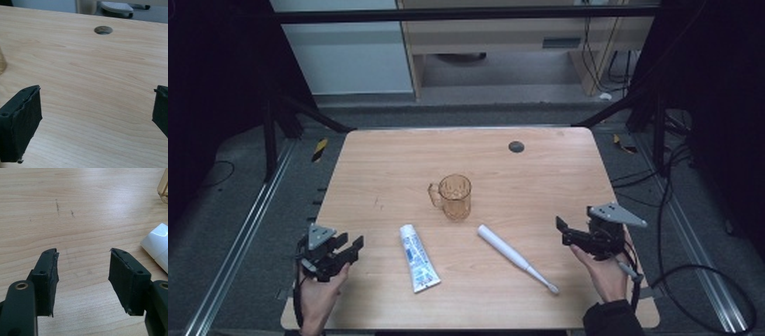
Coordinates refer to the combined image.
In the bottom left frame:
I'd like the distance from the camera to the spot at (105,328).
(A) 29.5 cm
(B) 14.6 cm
(B) 14.6 cm
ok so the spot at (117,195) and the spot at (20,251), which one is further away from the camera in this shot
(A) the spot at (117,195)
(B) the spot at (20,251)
(A) the spot at (117,195)
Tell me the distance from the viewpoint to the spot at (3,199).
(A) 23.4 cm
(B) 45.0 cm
(A) 23.4 cm
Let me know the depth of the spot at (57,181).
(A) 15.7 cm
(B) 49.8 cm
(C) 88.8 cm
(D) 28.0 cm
(D) 28.0 cm
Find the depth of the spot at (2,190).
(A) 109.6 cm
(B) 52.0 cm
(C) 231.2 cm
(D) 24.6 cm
(D) 24.6 cm
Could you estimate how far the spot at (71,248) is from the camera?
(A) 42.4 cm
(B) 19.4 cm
(B) 19.4 cm
